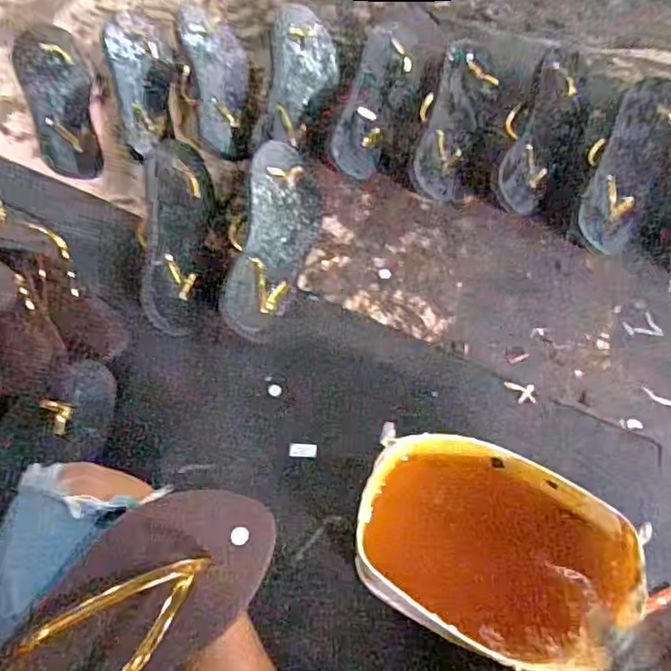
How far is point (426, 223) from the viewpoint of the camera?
70.3 cm

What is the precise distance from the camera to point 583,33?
2.769 feet

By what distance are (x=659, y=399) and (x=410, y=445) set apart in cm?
28.7

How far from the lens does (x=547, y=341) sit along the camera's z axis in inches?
24.82

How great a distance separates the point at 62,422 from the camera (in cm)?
55.4

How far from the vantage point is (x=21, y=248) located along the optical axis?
0.625 metres

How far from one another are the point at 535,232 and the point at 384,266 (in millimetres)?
175

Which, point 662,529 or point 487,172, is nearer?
point 662,529

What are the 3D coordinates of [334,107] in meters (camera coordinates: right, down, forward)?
(-0.002, -0.270, 0.718)

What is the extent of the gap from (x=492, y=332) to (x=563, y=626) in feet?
0.968

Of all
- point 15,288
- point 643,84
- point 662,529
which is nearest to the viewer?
point 662,529

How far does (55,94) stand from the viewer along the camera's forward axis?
2.535 ft

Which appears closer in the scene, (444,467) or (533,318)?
(444,467)

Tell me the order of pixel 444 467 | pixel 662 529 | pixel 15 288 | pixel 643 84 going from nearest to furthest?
pixel 444 467, pixel 662 529, pixel 15 288, pixel 643 84

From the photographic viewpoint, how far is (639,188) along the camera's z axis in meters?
0.674

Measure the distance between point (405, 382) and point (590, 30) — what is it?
1.952 ft

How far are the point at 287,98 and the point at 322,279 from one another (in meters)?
0.244

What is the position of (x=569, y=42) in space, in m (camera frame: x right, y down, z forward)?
(0.308, -0.385, 0.798)

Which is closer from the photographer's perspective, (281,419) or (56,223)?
(281,419)

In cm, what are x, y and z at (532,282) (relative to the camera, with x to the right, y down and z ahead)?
(21.4, -5.8, 66.0)

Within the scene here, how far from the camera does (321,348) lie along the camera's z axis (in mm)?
628

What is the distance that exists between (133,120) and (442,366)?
485mm

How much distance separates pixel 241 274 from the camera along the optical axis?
60.7 centimetres
